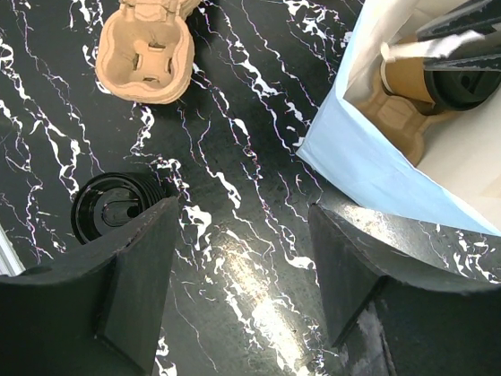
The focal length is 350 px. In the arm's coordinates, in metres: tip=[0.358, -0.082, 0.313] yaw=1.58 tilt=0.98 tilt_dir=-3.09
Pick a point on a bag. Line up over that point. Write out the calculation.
Bag: at (472, 182)
Where the gripper would land: (261, 204)
Gap right in the image ~ 0.155 m
Gap up in the image ~ 0.019 m
Image right, in the arm's axes = (cos(yaw), sin(yaw)) = (cos(1.58), sin(1.58)) = (-0.009, 1.000)
Image up, in the arm's axes = (-sin(yaw), cos(yaw)) = (-1.000, -0.009)
Move = gap right * image right + gap up * image up = 0.155 * (-0.009, 1.000) + 0.019 * (-1.000, -0.009) = (-0.020, 0.155) m
New position = tip + move = (0.358, -0.082) + (-0.020, 0.155) = (0.338, 0.073) m
Length of the move = sqrt((-0.020)**2 + 0.155**2) = 0.156 m
Lined up to begin with (within 0.02 m)? 0.156 >= 0.02, so no
